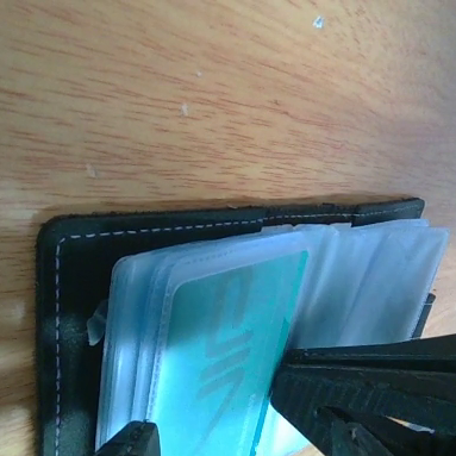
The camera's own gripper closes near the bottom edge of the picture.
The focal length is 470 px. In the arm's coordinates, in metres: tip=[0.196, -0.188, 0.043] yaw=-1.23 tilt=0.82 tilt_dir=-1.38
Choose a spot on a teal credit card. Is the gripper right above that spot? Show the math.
Teal credit card: pixel (216, 369)
Where the gripper would land: (175, 391)
Error right in the image ≈ 0.014 m
Error up in the image ≈ -0.003 m
Image right, in the arm's axes = (cos(yaw), sin(yaw)) = (cos(-1.23), sin(-1.23)) = (0.334, -0.942)
Image up, in the arm's axes = (-sin(yaw), cos(yaw)) = (0.942, 0.334)
Move = error right · image right + error up · image up = 0.014 · (0.334, -0.942) + (-0.003) · (0.942, 0.334) = (0.002, -0.014) m
Target = tip + move = (0.196, -0.188) + (0.002, -0.014) = (0.198, -0.202) m
Length of the move = √(0.002² + (-0.014)²) = 0.014 m
Lined up (within 0.02 m)? 0.014 < 0.02, so yes
